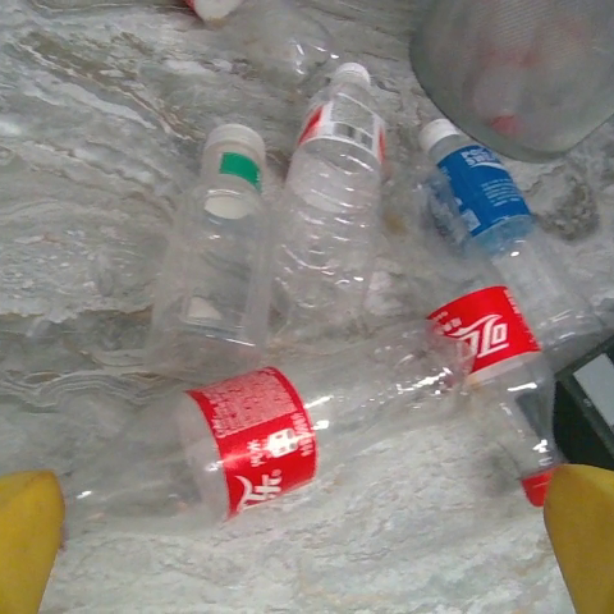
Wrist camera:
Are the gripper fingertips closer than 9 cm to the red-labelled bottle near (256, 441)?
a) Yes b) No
b
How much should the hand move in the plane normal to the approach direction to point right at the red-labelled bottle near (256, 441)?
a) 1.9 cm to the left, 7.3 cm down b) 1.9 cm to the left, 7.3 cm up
a
